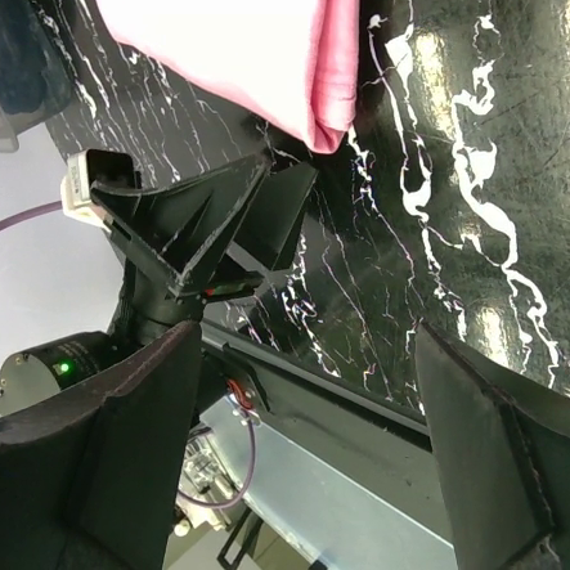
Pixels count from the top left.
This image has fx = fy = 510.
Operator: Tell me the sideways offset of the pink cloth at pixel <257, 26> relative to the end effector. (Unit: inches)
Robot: My estimate is 1.0 in to the left.
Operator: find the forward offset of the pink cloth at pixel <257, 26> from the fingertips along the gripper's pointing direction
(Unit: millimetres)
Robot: Something like 167 mm.
